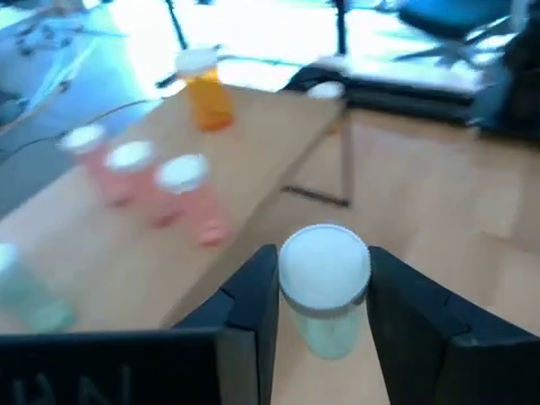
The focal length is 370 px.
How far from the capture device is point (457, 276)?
1.183 feet

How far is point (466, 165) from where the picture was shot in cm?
47.1

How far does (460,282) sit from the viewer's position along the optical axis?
355 mm

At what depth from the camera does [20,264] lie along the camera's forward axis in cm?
19.9

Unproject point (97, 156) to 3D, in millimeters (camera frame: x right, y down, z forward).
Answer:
(-123, -33, 267)

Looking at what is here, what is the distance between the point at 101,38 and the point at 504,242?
424.5 cm

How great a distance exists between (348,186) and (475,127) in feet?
0.683

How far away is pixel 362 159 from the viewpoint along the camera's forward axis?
51.6 cm

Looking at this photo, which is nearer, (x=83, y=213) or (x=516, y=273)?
(x=83, y=213)

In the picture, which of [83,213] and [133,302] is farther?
[83,213]

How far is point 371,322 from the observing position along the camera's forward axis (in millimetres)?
98

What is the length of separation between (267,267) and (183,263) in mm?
167

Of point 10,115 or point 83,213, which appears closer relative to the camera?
point 83,213

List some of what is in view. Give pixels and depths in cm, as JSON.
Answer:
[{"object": "pale green bottle", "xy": [322, 295], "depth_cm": 9.3}, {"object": "white cap", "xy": [322, 267], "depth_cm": 9.8}]

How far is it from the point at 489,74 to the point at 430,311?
64.7 centimetres

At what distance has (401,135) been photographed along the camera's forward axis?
1.769 ft

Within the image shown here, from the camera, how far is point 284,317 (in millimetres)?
366

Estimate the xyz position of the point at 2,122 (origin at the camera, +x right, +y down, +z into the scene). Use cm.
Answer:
(-195.3, -58.9, 277.0)
